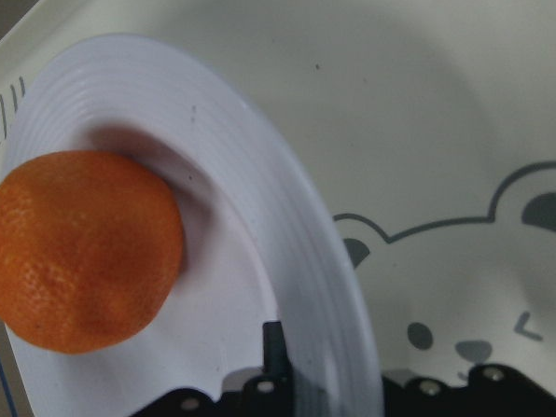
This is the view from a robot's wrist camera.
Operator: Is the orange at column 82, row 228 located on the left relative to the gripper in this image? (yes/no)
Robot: yes
